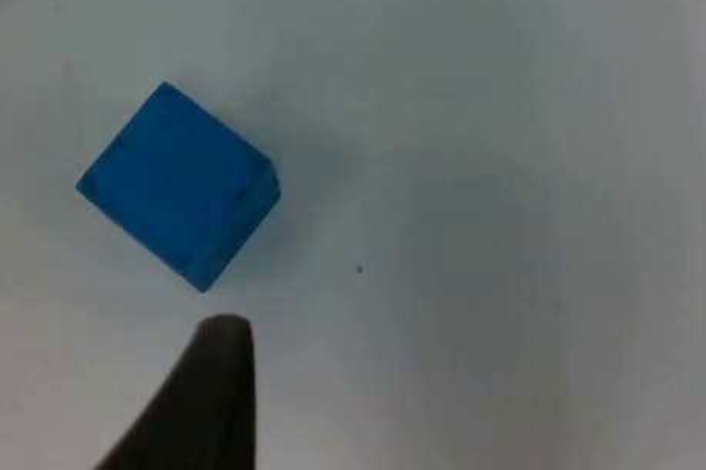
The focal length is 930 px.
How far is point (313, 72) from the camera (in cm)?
39.1
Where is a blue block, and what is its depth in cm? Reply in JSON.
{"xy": [177, 178], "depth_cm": 32.2}
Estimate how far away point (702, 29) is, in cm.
38.5
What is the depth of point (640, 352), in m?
0.346
